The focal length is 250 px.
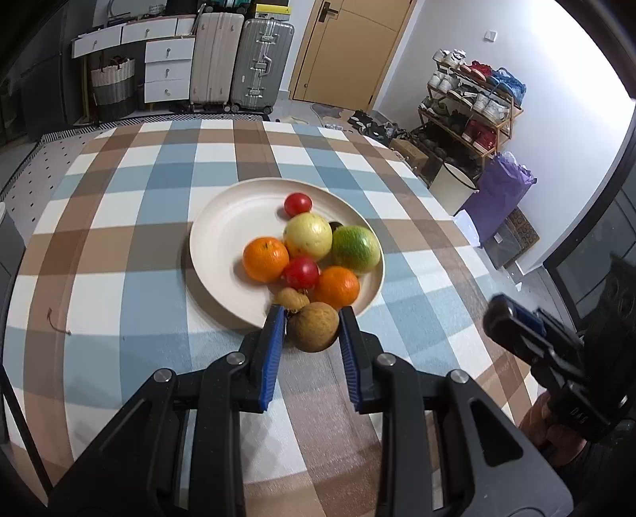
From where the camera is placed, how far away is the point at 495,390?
233 mm

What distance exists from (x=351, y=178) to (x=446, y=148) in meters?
1.669

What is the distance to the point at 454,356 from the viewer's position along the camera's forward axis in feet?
0.851

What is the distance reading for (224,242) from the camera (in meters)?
0.273

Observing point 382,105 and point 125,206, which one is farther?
point 382,105

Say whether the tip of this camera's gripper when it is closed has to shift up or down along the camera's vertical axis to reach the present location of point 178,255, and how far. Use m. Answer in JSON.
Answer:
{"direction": "up", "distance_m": 0.028}

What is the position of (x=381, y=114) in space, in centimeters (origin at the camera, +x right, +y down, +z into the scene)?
(86.4, -165.3, 260.1)

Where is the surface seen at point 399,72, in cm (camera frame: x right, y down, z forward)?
(104.4, -209.6, 220.3)

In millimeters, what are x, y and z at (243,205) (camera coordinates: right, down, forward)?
(-90, -58, 311)

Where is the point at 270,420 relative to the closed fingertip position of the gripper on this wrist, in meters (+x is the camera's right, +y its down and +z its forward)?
(-0.035, 0.112, 0.041)

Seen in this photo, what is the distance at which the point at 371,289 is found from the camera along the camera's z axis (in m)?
0.267

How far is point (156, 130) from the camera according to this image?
409mm

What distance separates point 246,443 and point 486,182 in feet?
5.608

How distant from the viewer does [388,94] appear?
8.013ft

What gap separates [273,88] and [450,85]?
4.683 feet

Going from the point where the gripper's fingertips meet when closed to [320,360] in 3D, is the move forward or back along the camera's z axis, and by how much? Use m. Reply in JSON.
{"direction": "forward", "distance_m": 0.090}

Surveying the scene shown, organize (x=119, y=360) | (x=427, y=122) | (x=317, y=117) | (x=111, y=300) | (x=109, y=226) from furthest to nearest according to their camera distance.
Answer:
(x=317, y=117), (x=427, y=122), (x=109, y=226), (x=111, y=300), (x=119, y=360)

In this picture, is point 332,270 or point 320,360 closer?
point 320,360

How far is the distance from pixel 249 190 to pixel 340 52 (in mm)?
2612

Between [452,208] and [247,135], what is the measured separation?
1.392m

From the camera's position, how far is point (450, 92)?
1285 millimetres

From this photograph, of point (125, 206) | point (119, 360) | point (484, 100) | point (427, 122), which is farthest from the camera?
point (427, 122)

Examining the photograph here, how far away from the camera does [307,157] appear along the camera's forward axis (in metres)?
0.467

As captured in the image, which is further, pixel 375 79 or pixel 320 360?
pixel 375 79

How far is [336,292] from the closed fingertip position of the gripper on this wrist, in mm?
106

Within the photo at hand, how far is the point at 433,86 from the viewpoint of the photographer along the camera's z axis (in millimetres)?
1429

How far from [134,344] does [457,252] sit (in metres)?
0.513
